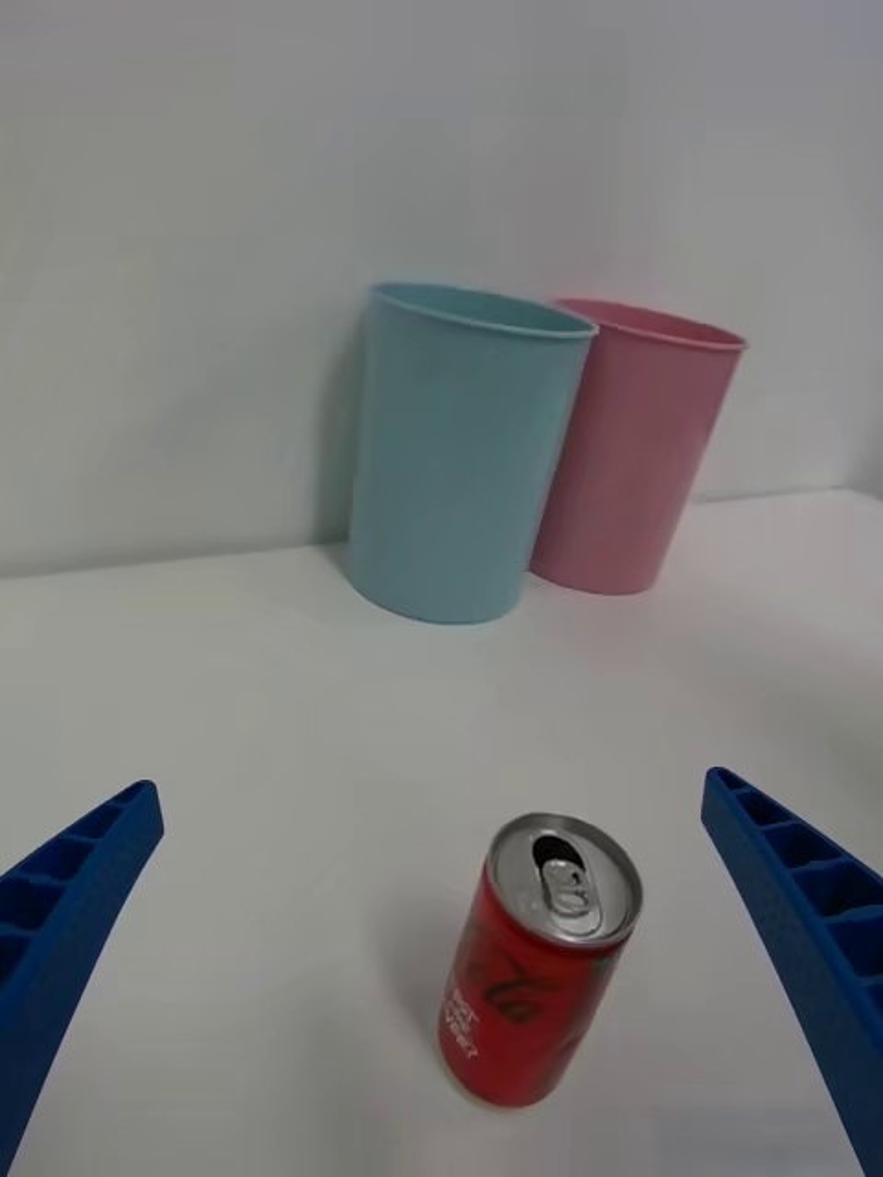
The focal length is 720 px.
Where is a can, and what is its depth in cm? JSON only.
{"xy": [538, 988], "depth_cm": 22.8}
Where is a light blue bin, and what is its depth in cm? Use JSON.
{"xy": [458, 453], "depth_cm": 49.2}
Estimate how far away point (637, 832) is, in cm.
39.8
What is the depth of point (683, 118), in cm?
61.3
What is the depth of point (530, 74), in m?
0.53
